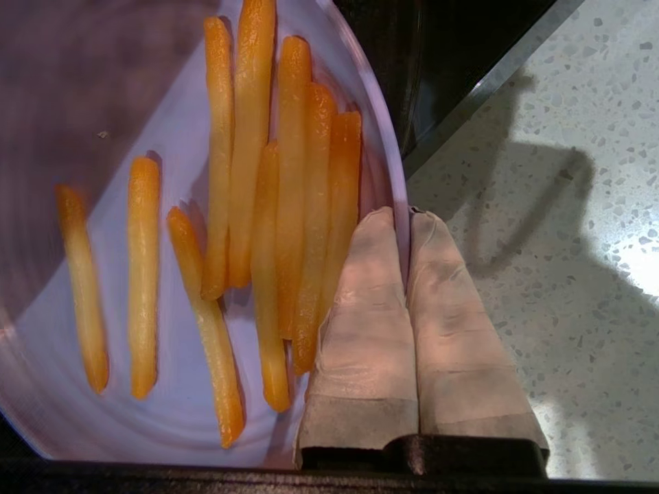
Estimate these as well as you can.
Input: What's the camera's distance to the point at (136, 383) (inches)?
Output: 7.4
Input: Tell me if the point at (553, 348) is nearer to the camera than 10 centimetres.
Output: No.
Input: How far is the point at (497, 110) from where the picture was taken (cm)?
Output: 17.6
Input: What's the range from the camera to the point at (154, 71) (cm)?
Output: 17.7
